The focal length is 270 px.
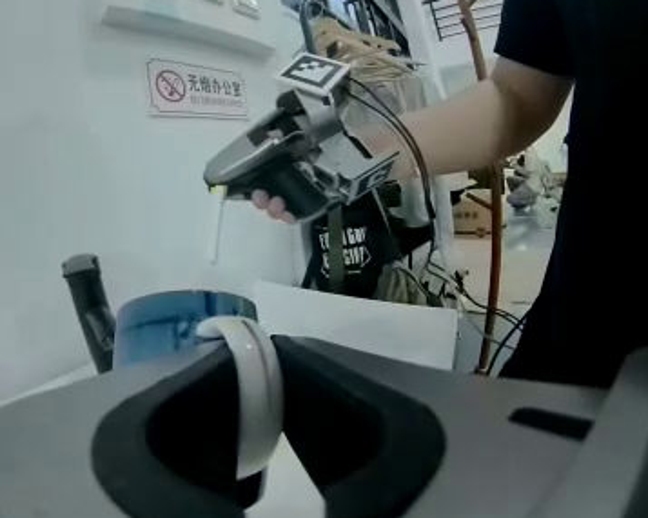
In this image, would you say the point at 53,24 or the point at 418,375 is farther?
the point at 53,24

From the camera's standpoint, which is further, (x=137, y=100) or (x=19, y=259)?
(x=137, y=100)

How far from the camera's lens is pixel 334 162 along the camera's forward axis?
9.53 inches

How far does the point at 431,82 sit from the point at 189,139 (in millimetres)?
1146

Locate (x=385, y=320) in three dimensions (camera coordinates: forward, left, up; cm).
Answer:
(44.4, -9.6, -9.6)

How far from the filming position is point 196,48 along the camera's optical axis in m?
0.41

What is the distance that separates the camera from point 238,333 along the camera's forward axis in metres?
0.10

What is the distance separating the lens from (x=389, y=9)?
8.155 ft

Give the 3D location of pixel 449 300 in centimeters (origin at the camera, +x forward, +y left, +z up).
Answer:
(152.6, -67.9, -23.8)

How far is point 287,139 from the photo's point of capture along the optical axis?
0.24m

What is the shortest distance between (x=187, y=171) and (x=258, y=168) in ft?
0.88

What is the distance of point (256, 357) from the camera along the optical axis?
9.8 cm

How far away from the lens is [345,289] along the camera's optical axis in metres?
0.70

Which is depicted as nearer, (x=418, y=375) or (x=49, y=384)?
(x=418, y=375)

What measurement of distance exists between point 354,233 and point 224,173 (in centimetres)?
46.6

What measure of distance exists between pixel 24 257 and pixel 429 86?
1.43m

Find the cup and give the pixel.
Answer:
(162, 328)

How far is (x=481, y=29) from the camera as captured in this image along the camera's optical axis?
10.526ft
